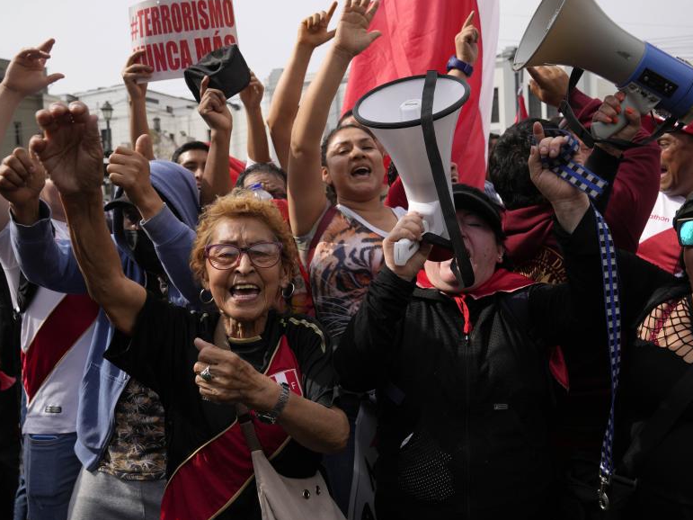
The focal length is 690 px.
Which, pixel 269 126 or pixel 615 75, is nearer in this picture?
pixel 615 75

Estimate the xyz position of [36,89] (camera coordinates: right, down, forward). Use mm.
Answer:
(-1223, -672, 2751)

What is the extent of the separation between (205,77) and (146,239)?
3.29 ft

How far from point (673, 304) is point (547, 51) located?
0.88 meters

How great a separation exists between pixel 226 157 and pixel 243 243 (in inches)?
40.4

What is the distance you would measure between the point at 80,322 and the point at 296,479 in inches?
49.7

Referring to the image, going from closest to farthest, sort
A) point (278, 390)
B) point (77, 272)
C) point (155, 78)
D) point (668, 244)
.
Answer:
point (278, 390) < point (77, 272) < point (668, 244) < point (155, 78)

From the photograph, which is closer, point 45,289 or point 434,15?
point 45,289

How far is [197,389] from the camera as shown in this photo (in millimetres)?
2063

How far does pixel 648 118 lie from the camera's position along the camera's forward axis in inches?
116

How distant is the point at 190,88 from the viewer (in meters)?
3.48

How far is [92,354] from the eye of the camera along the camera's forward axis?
2.54 meters

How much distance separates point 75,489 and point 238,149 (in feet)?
161

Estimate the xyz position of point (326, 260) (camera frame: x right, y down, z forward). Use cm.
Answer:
(-7, 0, 256)

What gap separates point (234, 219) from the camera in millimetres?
2234

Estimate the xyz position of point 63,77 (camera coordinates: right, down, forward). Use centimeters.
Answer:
(-124, -80, 304)

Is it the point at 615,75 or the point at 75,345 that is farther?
the point at 75,345

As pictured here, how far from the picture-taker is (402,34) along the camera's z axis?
14.6 ft

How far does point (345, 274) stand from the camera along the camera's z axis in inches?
99.3

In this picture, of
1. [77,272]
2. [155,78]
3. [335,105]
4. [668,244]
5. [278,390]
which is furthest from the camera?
[335,105]

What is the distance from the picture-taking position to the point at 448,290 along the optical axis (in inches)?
89.5

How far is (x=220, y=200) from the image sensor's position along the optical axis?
7.48ft

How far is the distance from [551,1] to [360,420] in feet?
5.21
